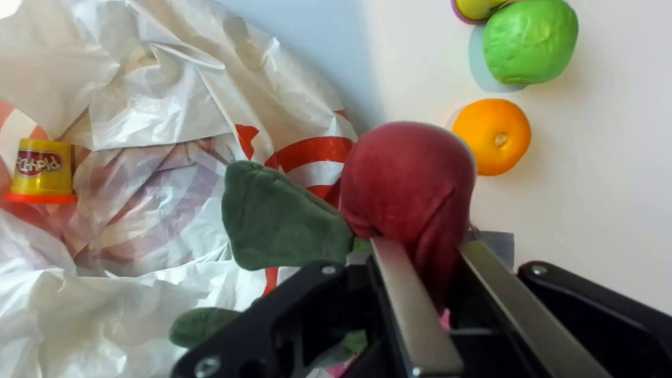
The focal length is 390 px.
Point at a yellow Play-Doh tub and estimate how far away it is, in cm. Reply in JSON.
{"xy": [41, 170], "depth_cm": 34.0}
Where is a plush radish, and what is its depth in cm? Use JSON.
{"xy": [410, 179], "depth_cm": 12.7}
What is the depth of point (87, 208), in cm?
37.7
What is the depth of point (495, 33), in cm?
35.7
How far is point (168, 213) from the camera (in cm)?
39.5
